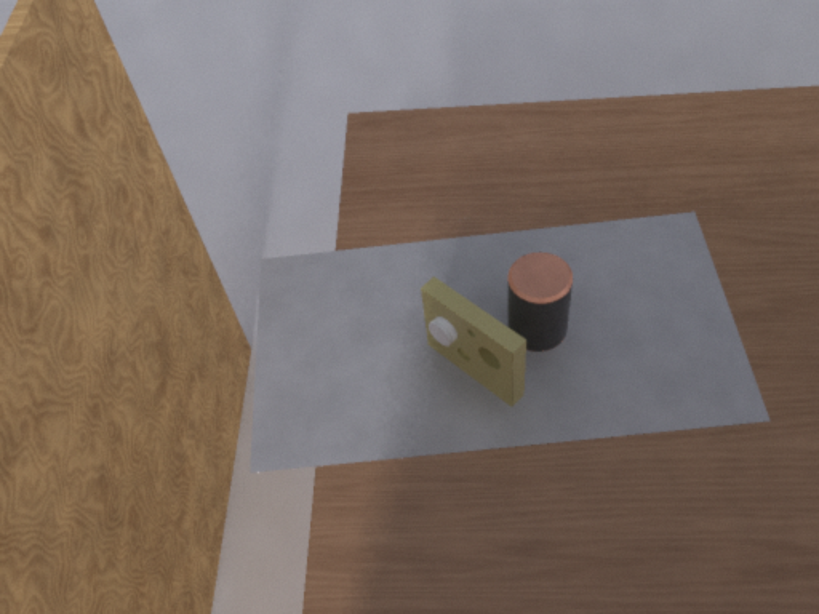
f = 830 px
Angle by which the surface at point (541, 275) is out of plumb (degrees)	90 deg
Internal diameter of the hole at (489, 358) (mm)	33 mm
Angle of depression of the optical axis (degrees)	54 deg
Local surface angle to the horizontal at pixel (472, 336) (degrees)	89 deg
